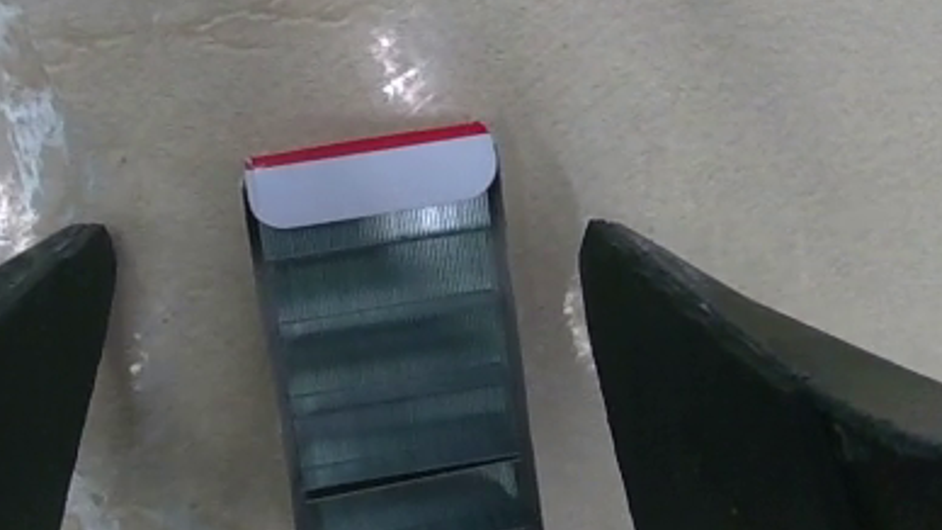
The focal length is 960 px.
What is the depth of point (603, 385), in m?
0.14
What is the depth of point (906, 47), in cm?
15.9
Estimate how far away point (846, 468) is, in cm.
6.9
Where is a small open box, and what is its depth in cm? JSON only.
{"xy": [396, 368], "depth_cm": 15.1}
